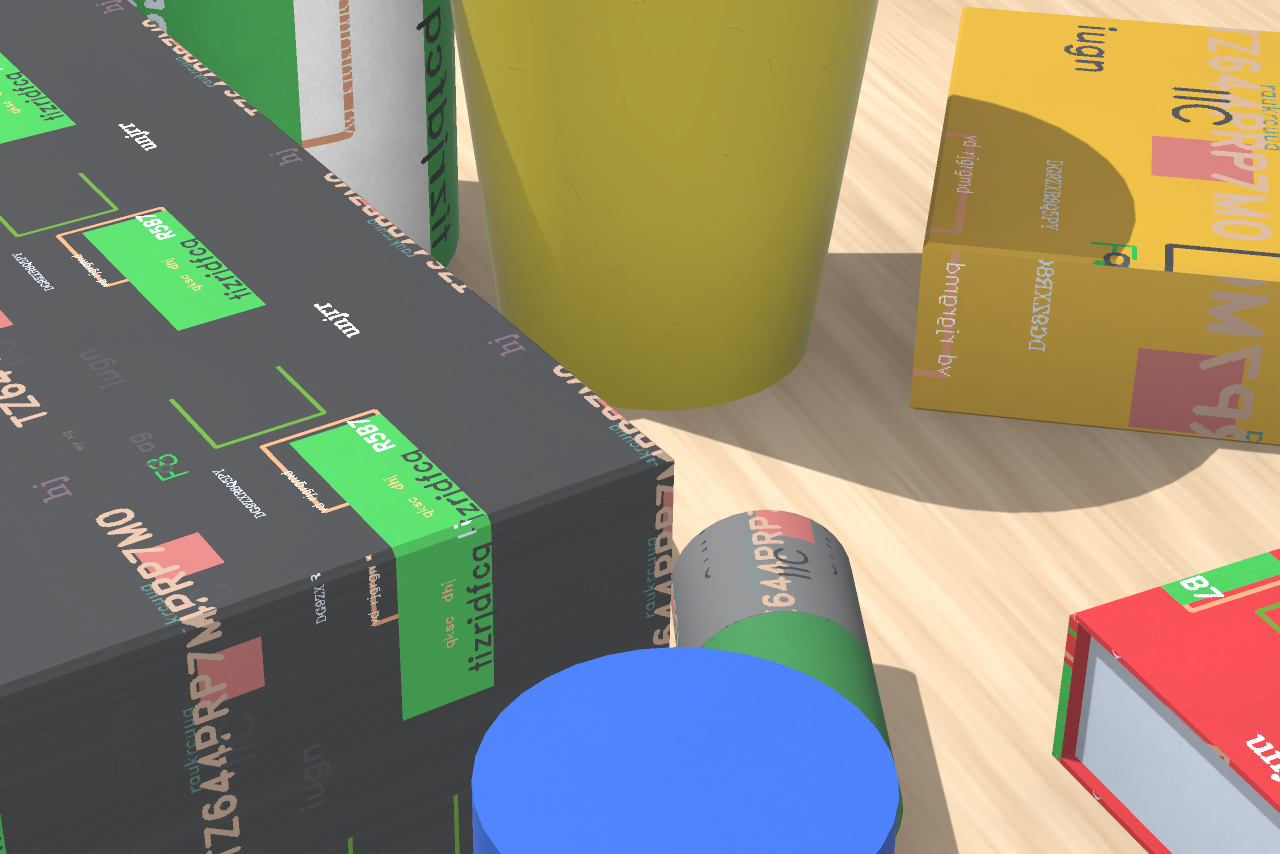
the point at x=383, y=345 depth (centimeters) = 29.9
distance the point at x=444, y=310 to the point at x=383, y=345 (centimeters) = 1.0
far object the point at x=1276, y=520 vs the point at x=82, y=117 = point at x=1276, y=520
the point at x=82, y=117 / the point at x=1200, y=853 distance (centimeters) = 17.3
